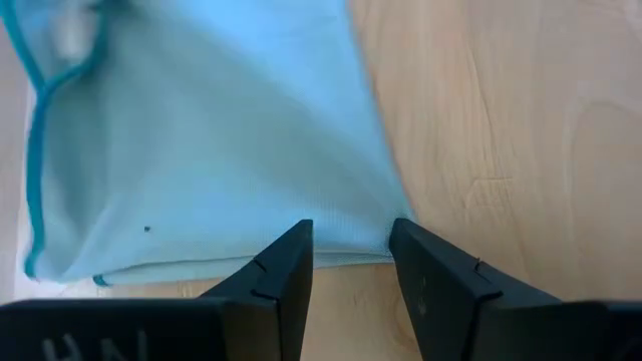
What up/down adjustment of the end effector, in its own frame, centers it on the cloth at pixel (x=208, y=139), in inches?
Up: 1.0 in.
Is the cloth still farther away than 0.73 in along the line the tool tip is pointing? Answer yes or no.
Yes.
left or right of the gripper, the cloth?
Left.
